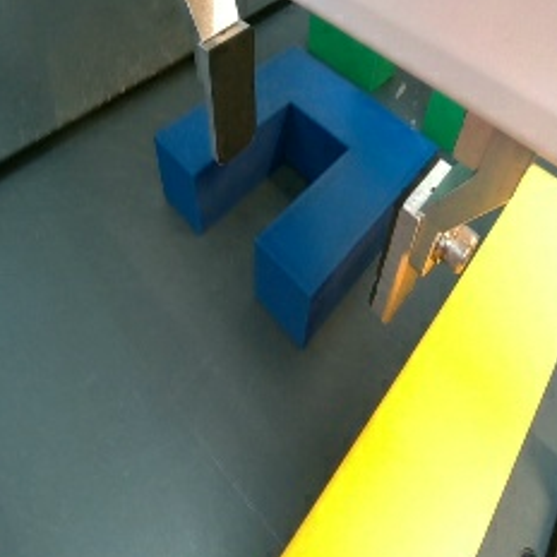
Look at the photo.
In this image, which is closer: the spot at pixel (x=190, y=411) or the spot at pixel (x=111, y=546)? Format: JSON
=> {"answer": "spot at pixel (x=111, y=546)"}
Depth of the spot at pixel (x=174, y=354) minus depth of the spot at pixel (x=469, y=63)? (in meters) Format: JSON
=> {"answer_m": 0.098}
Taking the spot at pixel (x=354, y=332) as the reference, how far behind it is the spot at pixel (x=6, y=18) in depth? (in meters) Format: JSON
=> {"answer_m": 0.026}
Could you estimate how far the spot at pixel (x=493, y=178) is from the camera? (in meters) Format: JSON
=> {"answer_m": 0.094}
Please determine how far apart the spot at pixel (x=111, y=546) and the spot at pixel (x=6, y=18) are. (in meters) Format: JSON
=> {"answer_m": 0.203}
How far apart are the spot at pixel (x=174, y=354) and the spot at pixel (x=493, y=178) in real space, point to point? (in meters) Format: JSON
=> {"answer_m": 0.126}
